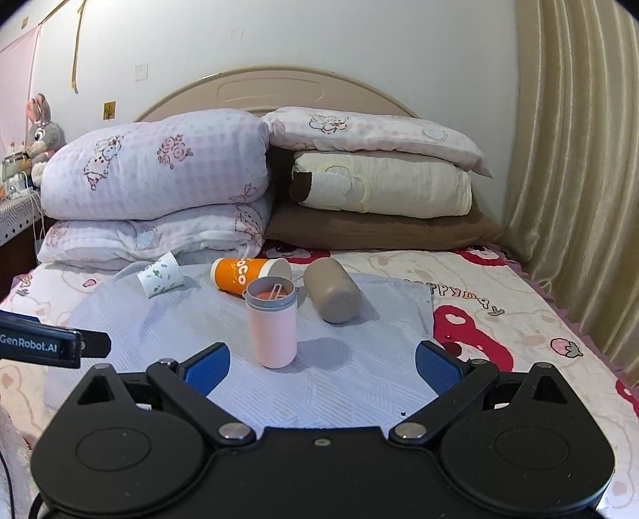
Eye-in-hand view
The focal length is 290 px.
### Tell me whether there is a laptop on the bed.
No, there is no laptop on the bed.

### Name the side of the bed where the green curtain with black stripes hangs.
The right side, but the curtain is plain beige.

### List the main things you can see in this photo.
A bed with a headboard, folded bedding, pillows, several cups, a pale blue pad, a curtain, a plush rabbit and black robot grippers are in view.

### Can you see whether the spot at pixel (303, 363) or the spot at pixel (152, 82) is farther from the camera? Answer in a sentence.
The more distant is the spot at pixel (152, 82).

